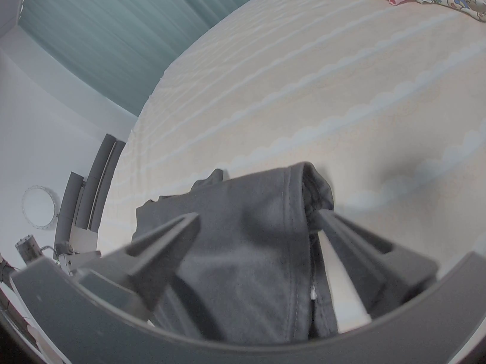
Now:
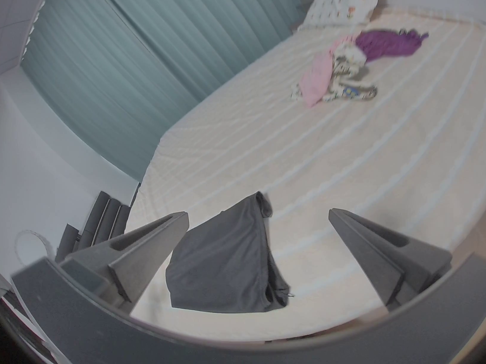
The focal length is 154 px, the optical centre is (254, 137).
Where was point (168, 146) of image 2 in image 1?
[169, 77]
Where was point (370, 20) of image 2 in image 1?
out of view
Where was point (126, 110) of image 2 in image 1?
[129, 44]
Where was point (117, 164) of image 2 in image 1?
[123, 105]
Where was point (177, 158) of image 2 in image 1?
[175, 86]
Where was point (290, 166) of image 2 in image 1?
[387, 84]
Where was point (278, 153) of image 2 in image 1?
[350, 60]
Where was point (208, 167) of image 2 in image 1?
[207, 91]
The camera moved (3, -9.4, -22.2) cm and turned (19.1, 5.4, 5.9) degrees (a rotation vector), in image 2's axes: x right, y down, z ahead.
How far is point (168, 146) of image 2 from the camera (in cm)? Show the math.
Same point in image 1: (169, 77)
Lens distortion: too large to triangulate
Depth ≈ 107.1 cm
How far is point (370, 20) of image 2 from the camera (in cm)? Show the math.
Same point in image 1: out of view, so can't triangulate
Depth ≈ 59.0 cm
